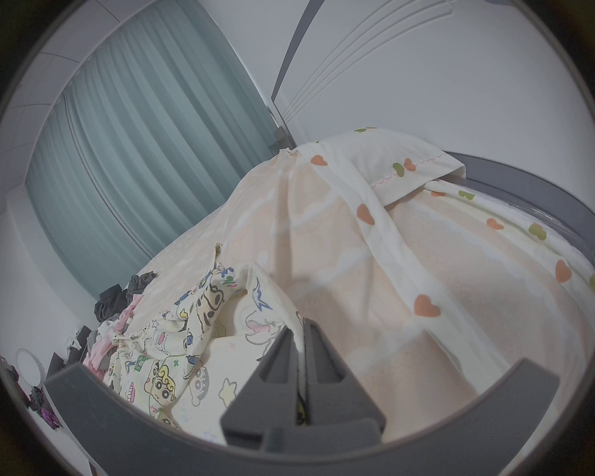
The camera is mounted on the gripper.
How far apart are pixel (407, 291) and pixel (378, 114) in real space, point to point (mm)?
383

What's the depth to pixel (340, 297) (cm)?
12.3

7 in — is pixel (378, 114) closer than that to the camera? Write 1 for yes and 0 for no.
0

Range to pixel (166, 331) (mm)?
185

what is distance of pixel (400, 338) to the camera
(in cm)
8.9

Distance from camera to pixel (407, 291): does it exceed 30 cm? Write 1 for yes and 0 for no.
0

